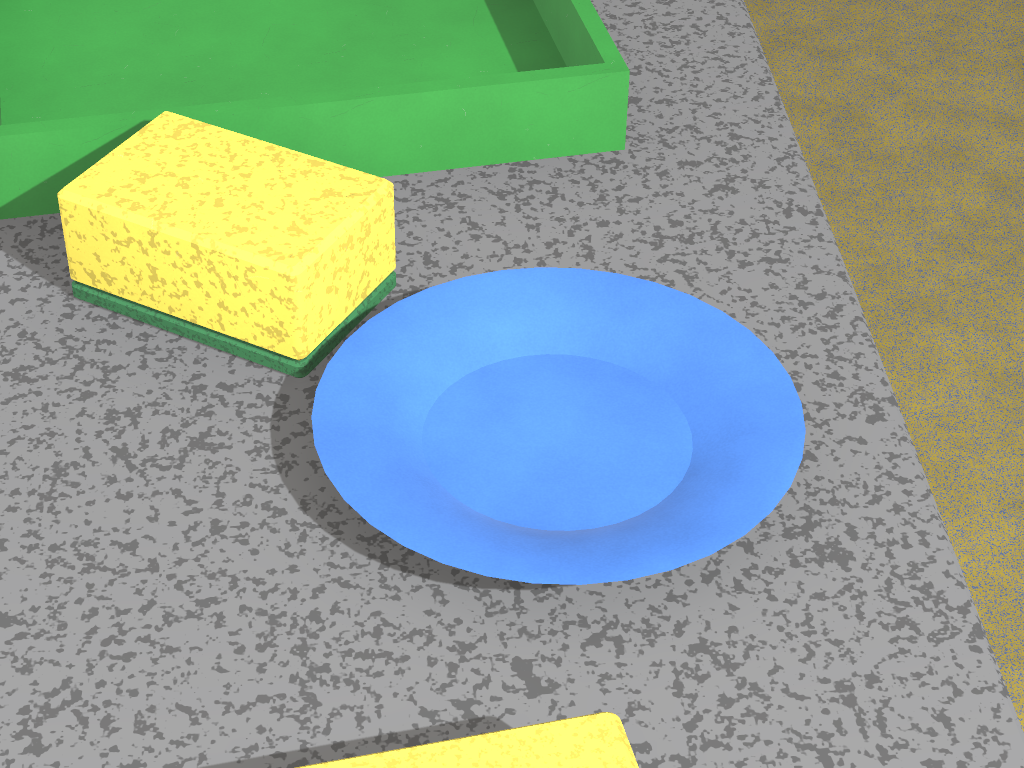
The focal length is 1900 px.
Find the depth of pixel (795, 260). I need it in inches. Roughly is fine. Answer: About 25 in from the camera.
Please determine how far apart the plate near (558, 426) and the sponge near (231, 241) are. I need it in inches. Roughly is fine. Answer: About 4 in apart.
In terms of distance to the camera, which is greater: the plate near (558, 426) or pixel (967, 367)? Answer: Looks like pixel (967, 367).
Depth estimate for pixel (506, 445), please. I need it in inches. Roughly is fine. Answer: Approximately 21 in.
